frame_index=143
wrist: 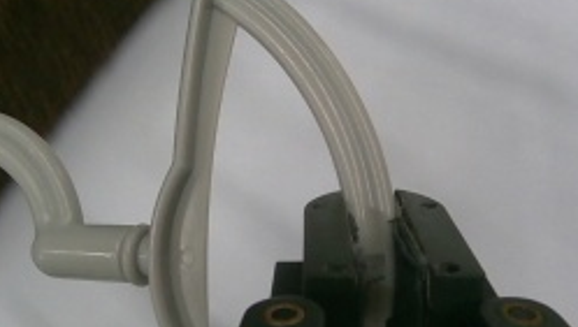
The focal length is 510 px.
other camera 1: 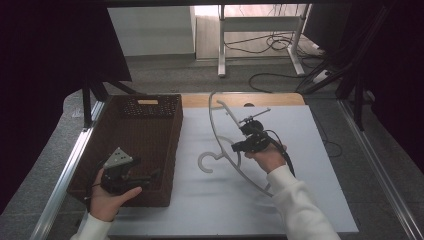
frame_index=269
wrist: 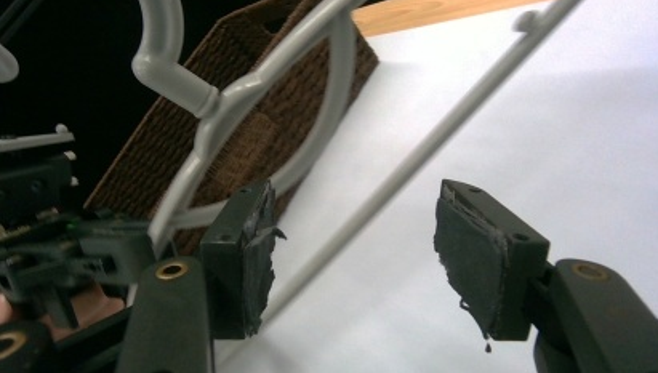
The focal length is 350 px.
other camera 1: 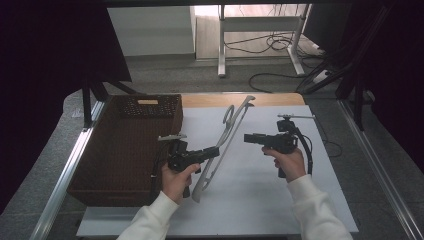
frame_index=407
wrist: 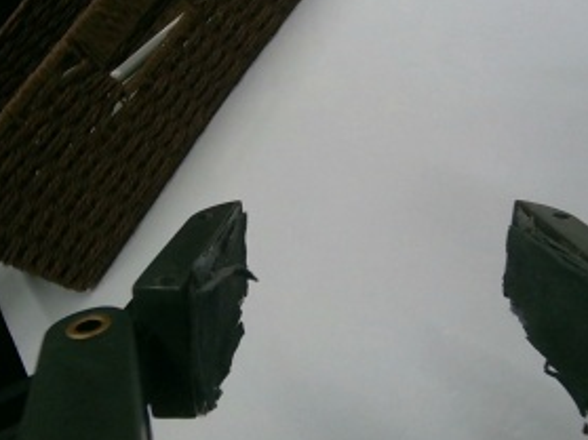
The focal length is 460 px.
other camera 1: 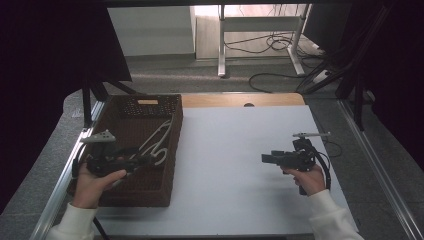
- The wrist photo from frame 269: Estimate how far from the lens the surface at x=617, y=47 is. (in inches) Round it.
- 10 inches
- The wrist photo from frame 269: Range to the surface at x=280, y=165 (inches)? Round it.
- 14 inches
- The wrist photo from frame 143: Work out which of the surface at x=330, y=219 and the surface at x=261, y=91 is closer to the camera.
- the surface at x=330, y=219
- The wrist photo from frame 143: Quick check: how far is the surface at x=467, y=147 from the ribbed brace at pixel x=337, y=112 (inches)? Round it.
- 5 inches
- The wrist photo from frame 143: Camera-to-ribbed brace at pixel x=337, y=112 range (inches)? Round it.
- 4 inches
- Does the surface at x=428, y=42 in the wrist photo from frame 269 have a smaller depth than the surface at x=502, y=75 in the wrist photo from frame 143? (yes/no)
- no
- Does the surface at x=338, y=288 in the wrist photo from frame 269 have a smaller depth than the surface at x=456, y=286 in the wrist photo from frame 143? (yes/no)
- no
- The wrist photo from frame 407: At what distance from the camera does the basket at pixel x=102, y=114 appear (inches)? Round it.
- 13 inches
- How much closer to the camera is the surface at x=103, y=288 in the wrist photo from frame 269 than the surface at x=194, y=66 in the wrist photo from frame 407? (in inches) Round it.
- 6 inches
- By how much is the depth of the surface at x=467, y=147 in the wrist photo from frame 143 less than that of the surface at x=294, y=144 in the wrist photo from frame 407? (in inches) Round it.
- 4 inches
